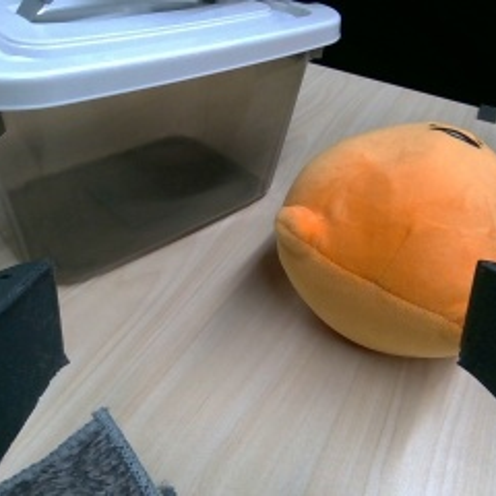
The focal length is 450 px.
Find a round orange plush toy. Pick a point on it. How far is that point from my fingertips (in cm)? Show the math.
Where the fingertips would meet: pixel (262, 273), depth: about 11.2 cm
Round orange plush toy: pixel (406, 207), depth: about 19.4 cm
Ahead = object depth - fingertip depth = 19.4 - 11.2 = 8.2 cm
Right of the fingertips: about 7.1 cm
Down from the fingertips: about -2.4 cm
Straight-line distance = sqrt(ahead^2 + right^2 + down^2) = sqrt(8.2^2 + 7.1^2 + (-2.4)^2) = 11.1 cm
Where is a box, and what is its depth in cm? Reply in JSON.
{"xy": [112, 104], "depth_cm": 21.2}
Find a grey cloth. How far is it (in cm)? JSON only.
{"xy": [91, 468], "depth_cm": 16.2}
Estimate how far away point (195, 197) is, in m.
0.289
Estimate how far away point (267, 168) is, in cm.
32.5
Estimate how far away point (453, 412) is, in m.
0.220
